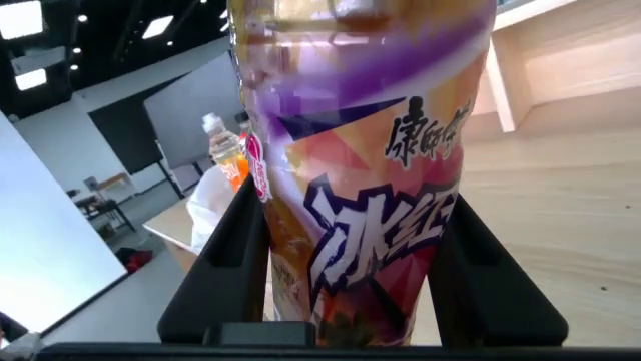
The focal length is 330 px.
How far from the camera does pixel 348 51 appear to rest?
6.1cm

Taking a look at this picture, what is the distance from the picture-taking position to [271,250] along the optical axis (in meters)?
0.10

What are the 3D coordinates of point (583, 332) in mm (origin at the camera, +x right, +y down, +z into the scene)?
(177, 102, 219)

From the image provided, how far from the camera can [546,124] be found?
481 millimetres

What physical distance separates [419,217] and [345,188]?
0.074 ft

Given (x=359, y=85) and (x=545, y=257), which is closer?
(x=359, y=85)

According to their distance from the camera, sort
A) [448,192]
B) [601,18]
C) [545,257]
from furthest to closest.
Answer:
[601,18]
[545,257]
[448,192]

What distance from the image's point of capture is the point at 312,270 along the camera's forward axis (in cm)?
8.7

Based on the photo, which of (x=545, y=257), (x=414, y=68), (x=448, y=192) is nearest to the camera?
(x=414, y=68)

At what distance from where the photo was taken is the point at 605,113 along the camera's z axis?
43.5 centimetres

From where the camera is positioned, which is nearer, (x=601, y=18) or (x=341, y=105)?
(x=341, y=105)

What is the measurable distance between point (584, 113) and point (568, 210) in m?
0.23

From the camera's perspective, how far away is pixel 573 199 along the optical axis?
1.076 ft

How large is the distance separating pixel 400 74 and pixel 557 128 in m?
0.51

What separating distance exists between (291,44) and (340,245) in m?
0.05

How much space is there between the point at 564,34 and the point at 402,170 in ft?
1.85

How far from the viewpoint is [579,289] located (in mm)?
244

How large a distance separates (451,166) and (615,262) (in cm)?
26.7

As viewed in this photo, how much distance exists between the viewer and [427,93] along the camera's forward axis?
6.7 centimetres

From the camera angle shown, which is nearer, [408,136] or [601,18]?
[408,136]

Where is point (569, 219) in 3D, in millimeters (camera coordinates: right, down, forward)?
(236, 37, 307)

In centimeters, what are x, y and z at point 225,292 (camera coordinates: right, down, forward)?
(-2.1, 2.5, 7.4)

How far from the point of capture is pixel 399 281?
0.09 metres
